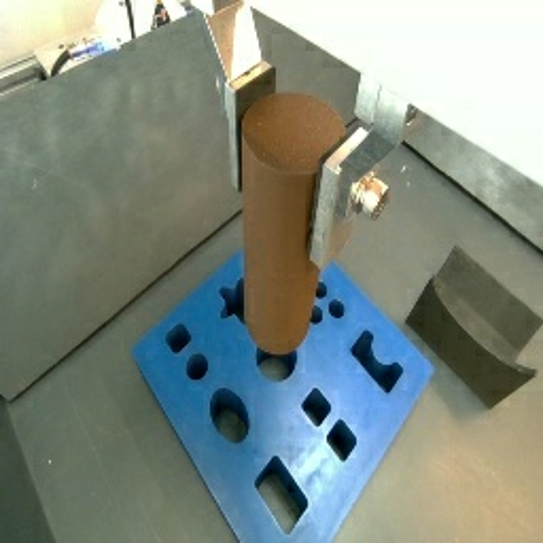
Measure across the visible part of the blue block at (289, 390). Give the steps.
Real size ≈ 23.0 cm
Edge pixels: (199, 472), (378, 310)
Size in the image = √((378 - 199)² + (472 - 310)²) = 241 px
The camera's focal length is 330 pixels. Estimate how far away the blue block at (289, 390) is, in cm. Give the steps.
Depth = focal length · real size / size in the image = 330 · 23.0 / 241 = 31.5 cm
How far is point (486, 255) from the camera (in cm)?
49.1
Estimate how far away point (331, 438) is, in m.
0.350
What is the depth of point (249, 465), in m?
0.301
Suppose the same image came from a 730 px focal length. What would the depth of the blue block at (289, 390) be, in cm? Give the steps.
Depth = focal length · real size / size in the image = 730 · 23.0 / 241 = 69.7 cm
